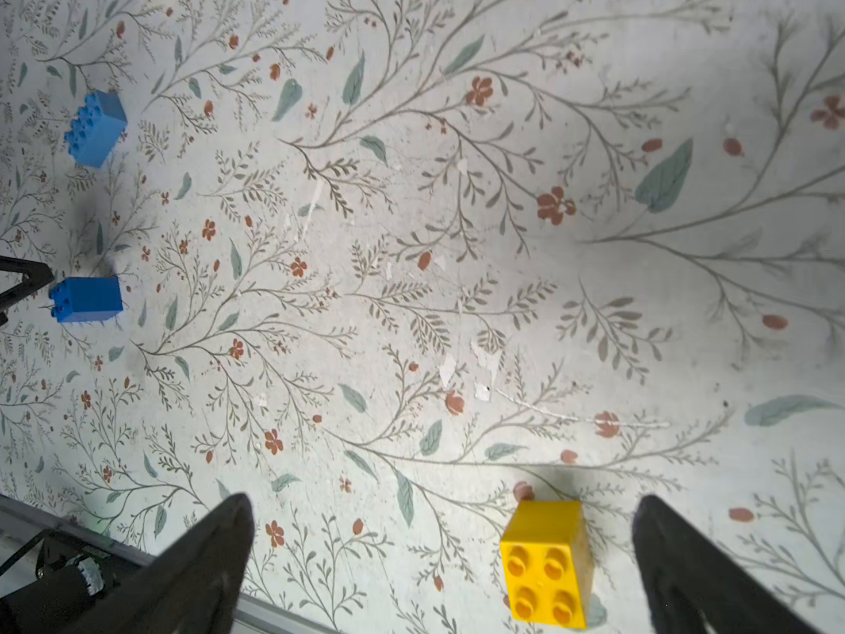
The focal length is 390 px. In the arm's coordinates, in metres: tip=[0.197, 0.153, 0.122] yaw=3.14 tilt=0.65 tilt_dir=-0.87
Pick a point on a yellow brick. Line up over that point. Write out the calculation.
Yellow brick: pixel (548, 561)
Where the gripper would land: (549, 404)
Gap right in the picture: about 0.008 m
Gap up in the picture: about -0.052 m
Picture right, in the arm's axes = (cos(yaw), sin(yaw)) = (cos(3.14), sin(3.14)) = (-1.000, 0.002)
Picture up, in the arm's axes = (-sin(yaw), cos(yaw)) = (-0.002, -1.000)
Move = gap right * picture right + gap up * picture up = 0.008 * (-1.000, 0.002) + (-0.052) * (-0.002, -1.000) = (-0.008, 0.052) m
Target = tip + move = (0.197, 0.153) + (-0.008, 0.052) = (0.189, 0.205) m
Distance to move = sqrt((-0.008)^2 + 0.052^2) = 0.053 m
Lined up to begin with (within 0.02 m)? 0.053 >= 0.02, so no
